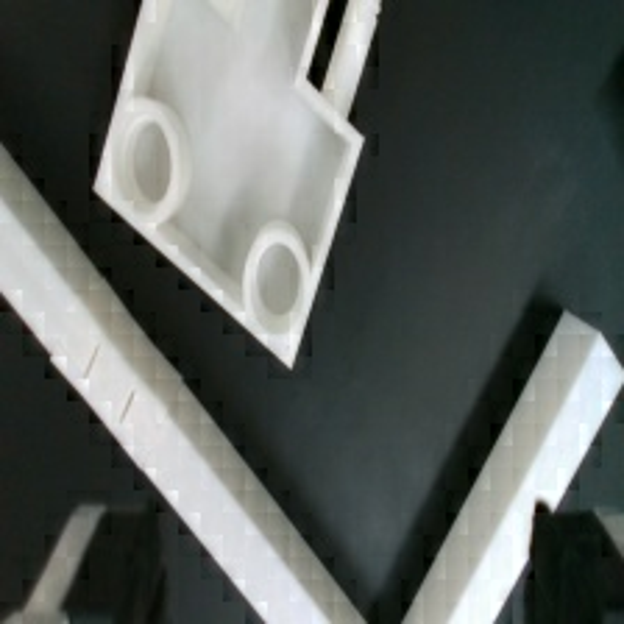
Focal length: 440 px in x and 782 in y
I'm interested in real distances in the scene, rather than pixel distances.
how far away is pixel <132, 494> from pixel <135, 176> Answer: around 10.0cm
How far does the camera sit from pixel <369, 494>? Answer: around 25.5cm
distance from pixel <550, 218> to pixel <488, 204>? Answer: around 3.5cm
How far is pixel <369, 494> away from pixel <263, 291>? Answer: around 9.1cm
Say the depth of pixel <488, 204>. Answer: around 23.9cm
